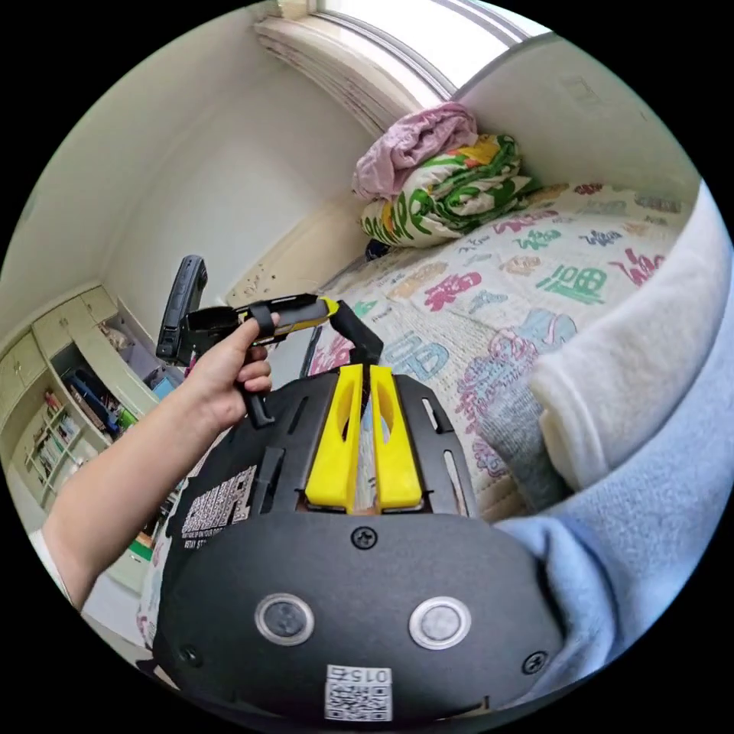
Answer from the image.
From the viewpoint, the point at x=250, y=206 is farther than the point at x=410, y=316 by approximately 2.00 metres.
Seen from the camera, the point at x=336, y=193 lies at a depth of 2.87 metres.
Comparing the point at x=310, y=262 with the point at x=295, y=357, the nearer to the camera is the point at x=295, y=357.
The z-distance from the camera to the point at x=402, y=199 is 1.22 metres.
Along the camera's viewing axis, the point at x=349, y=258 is 3.41 metres out.
